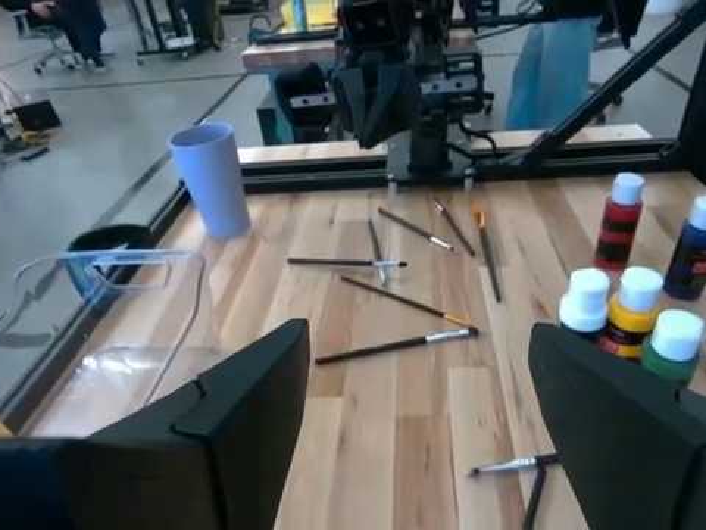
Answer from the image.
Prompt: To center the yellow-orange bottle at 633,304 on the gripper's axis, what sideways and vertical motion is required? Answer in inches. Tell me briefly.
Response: Shift 6.7 in to the right and 3.3 in down.

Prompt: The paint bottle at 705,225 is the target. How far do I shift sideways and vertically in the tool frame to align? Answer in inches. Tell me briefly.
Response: You'd move 10.8 in to the right and 2.0 in down.

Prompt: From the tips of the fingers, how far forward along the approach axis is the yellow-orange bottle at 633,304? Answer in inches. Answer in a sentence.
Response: In the pointing direction, the distance still to close between the jaws and the yellow-orange bottle at 633,304 is 8.5 in.

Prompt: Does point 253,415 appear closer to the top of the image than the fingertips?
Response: No.

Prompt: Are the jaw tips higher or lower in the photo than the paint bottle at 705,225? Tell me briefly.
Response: In the photo, the jaw tips appear lower than the paint bottle at 705,225.

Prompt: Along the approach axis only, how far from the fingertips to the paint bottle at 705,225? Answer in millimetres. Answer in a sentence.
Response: Projected onto the approach axis, the distance from the fingertips to the paint bottle at 705,225 comes to 306 mm.

